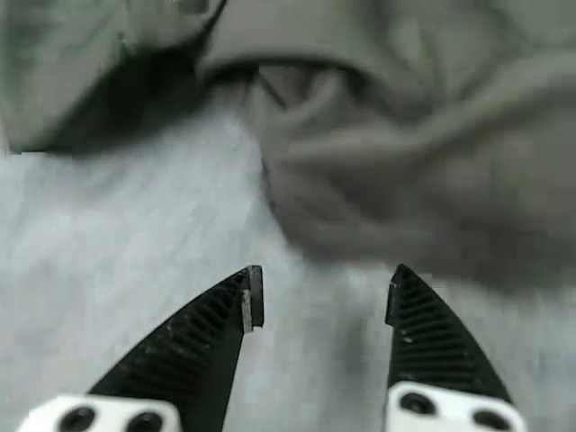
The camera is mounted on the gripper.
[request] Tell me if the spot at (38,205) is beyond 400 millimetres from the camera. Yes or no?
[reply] no
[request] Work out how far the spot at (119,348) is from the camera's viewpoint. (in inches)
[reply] The spot at (119,348) sits about 6.0 inches away.
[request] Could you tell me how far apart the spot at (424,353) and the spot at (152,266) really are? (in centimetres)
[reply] Roughly 10.0 centimetres in a straight line.
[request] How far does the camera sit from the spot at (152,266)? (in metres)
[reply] Roughly 0.152 metres.
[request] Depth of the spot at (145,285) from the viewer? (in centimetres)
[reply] I'd estimate 15.2 centimetres.
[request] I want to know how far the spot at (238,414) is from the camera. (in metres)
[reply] I'd say 0.148 metres.
